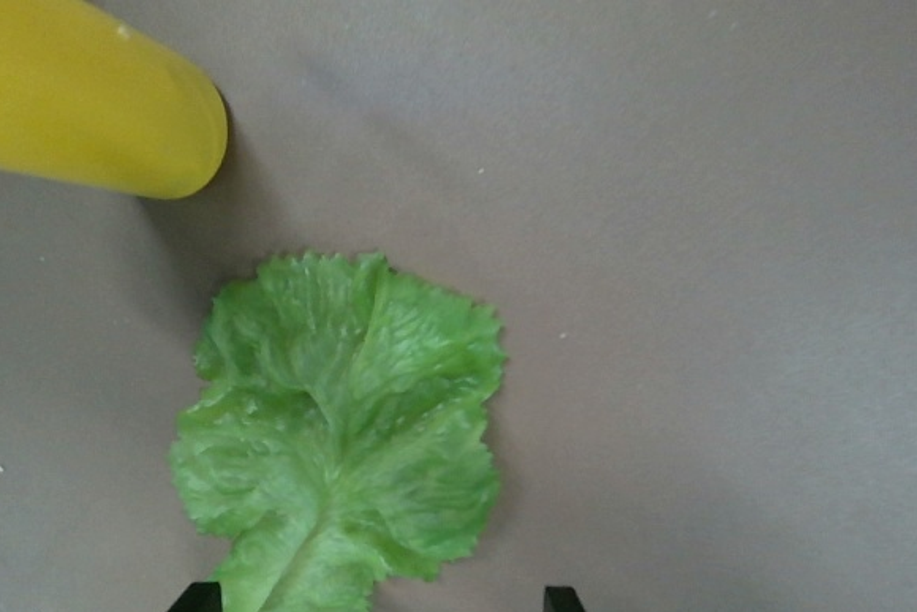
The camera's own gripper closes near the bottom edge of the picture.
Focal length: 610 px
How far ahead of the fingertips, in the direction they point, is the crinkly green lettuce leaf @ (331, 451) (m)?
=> Along where the gripper points, the separation between its tips and the crinkly green lettuce leaf @ (331, 451) is 0.054 metres.
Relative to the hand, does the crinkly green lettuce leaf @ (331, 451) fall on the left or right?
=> The side of the gripper that the crinkly green lettuce leaf @ (331, 451) is on is the left.
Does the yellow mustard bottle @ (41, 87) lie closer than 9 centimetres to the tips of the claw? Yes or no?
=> no
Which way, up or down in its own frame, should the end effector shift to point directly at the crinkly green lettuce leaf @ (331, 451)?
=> In gripper coordinates, the vertical direction toward the crinkly green lettuce leaf @ (331, 451) is up.
